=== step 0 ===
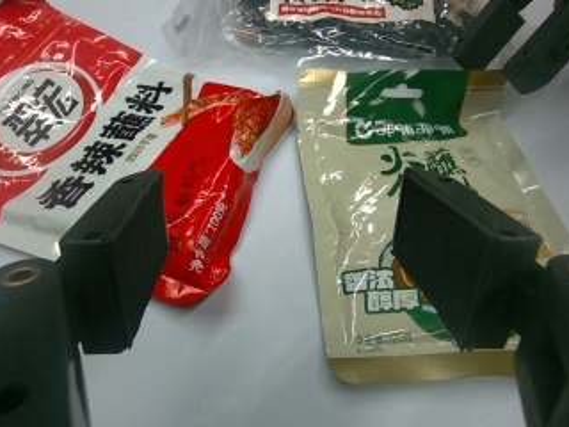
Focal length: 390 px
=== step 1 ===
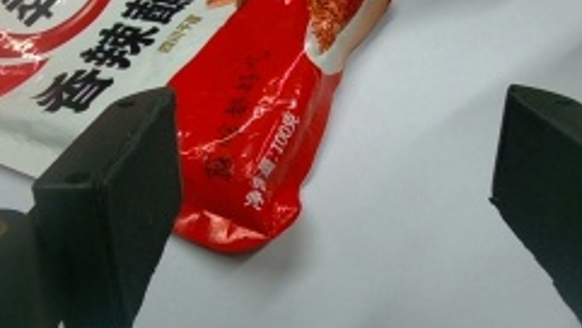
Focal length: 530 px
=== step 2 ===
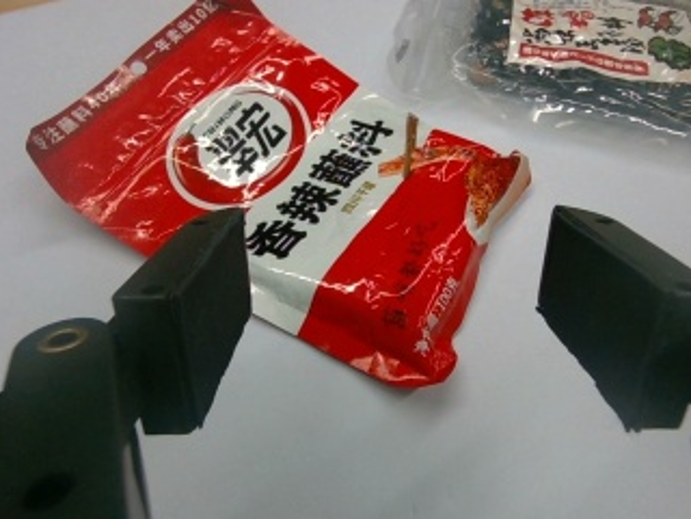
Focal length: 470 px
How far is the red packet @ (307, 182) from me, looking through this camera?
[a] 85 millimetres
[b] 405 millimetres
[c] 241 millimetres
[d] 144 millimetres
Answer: c
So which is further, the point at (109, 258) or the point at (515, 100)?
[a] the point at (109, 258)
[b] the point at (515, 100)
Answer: b
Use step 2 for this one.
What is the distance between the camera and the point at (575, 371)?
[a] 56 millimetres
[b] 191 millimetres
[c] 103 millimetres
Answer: b
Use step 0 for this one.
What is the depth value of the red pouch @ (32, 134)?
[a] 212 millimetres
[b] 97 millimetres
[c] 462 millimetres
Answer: a
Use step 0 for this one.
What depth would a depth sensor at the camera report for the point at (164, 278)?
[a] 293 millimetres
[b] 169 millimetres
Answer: b
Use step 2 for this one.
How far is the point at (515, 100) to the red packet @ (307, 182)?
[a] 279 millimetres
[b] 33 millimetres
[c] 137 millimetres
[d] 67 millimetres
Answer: c
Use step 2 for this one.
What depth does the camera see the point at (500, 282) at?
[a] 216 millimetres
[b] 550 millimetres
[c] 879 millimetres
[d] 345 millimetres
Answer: a
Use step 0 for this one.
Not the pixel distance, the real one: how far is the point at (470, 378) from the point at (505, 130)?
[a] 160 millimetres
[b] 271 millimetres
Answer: a
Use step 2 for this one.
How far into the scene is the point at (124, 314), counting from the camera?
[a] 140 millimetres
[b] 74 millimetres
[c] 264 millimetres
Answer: b
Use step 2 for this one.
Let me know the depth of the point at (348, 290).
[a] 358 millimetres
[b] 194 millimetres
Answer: b
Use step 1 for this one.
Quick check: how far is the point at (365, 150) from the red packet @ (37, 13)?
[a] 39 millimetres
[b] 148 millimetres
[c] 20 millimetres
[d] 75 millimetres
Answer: b
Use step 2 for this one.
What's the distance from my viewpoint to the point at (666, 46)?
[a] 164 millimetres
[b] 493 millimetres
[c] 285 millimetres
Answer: c
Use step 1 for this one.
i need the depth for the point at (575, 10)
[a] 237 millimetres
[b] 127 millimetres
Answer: a
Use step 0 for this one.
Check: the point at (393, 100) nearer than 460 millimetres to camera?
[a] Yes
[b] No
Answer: a
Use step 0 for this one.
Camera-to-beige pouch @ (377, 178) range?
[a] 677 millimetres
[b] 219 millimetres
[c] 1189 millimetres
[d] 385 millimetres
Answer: b
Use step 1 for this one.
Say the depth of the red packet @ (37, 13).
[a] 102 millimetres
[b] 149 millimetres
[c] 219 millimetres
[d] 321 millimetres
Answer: c
